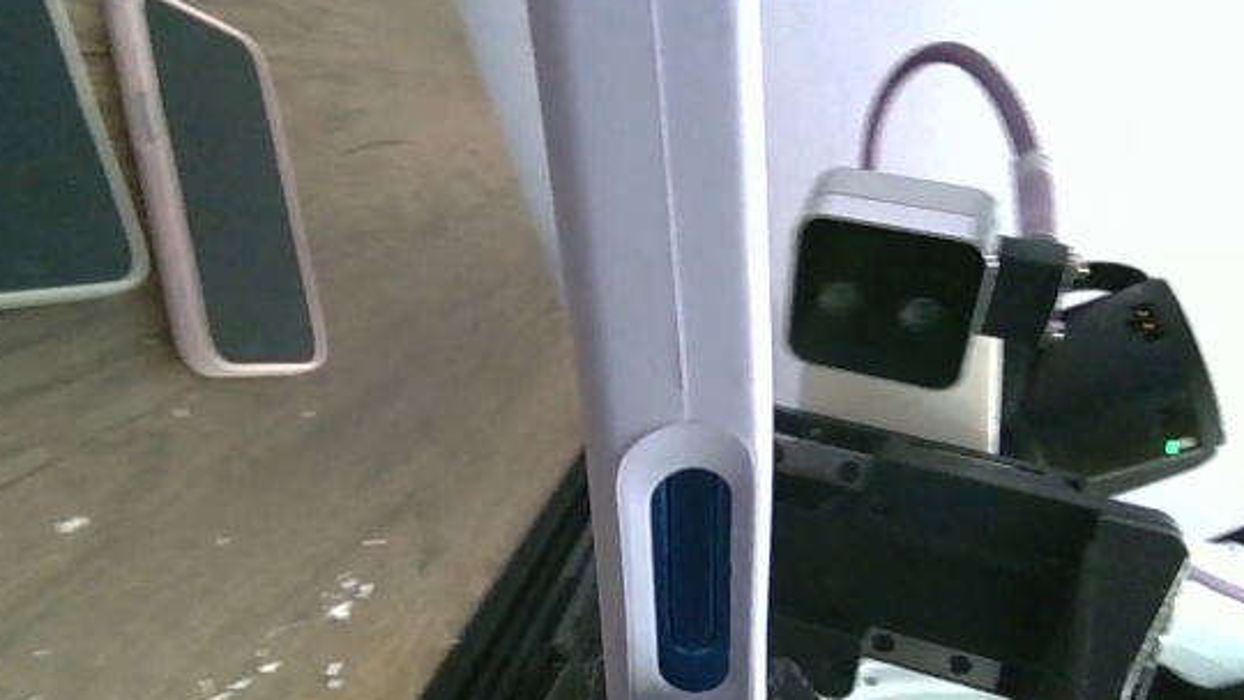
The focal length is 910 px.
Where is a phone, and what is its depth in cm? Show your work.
Pixel: (233, 261)
Edges: (179, 1), (257, 373)
Size in pixels = sqrt((257 - 179)^2 + (373 - 1)^2) = 380 px
Actual size ≈ 15.3 cm
Distance from the camera = focal length * actual size / size in pixels = 910 * 15.3 / 380 = 36.6 cm
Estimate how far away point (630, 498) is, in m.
0.066
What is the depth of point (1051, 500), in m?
0.202
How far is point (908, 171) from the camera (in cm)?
70.6
